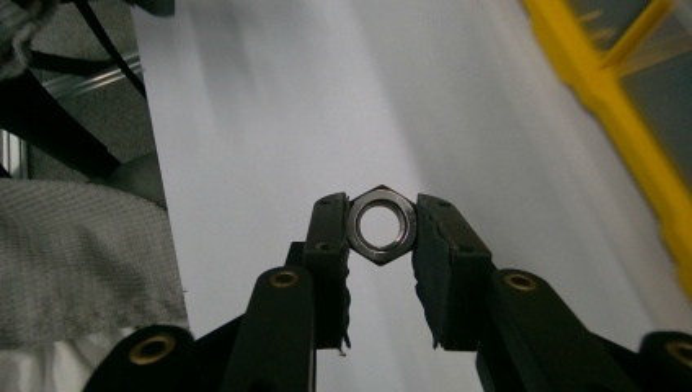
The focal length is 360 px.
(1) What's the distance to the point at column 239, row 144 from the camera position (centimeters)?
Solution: Somewhere near 28 centimeters.
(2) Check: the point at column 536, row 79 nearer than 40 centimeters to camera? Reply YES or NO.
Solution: YES
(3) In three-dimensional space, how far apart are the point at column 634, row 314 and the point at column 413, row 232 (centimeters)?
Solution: Estimated: 20 centimeters.
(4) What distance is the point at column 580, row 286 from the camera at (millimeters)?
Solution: It's about 214 millimeters away.
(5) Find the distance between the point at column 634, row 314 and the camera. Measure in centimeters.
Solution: It's about 21 centimeters away.
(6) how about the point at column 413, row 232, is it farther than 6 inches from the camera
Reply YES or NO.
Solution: NO
